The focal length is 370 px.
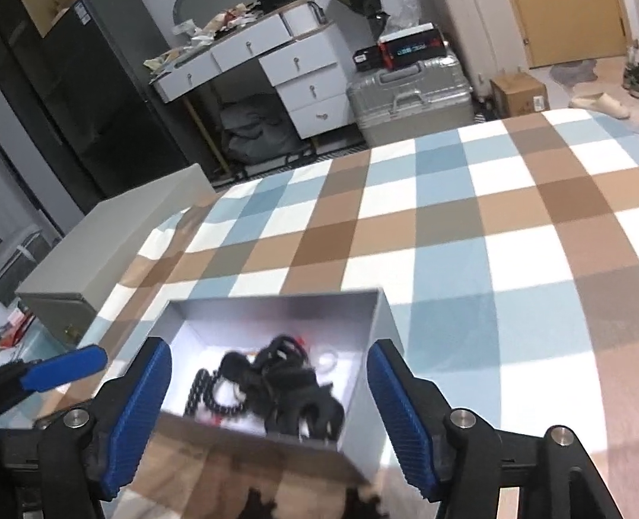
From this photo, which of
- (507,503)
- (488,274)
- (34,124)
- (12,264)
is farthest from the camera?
(34,124)

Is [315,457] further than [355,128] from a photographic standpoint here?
No

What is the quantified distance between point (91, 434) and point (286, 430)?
145 mm

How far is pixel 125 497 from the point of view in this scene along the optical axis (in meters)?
0.209

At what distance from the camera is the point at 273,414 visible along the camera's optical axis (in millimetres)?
202

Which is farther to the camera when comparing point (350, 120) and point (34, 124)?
point (34, 124)

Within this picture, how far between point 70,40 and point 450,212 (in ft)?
7.287

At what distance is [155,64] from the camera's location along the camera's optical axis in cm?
168.5

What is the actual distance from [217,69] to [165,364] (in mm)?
1759

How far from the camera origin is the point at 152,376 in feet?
0.298

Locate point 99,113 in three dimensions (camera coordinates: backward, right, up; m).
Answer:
(-1.797, -1.311, 0.892)

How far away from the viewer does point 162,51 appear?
182.4 cm

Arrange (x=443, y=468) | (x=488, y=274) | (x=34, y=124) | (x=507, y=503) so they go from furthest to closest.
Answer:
(x=34, y=124) > (x=488, y=274) > (x=507, y=503) > (x=443, y=468)

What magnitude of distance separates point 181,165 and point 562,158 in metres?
1.984

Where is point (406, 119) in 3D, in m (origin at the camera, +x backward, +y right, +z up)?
(-1.283, 0.340, 0.519)

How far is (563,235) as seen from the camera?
248 mm

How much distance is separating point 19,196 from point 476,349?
11.994ft

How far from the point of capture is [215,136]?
2029 millimetres

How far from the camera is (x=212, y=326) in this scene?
284 mm

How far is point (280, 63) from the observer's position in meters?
1.475

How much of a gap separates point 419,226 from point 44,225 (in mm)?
3399

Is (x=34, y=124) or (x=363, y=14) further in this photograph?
(x=34, y=124)

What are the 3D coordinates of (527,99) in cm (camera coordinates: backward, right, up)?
(-106.7, 76.6, 55.3)
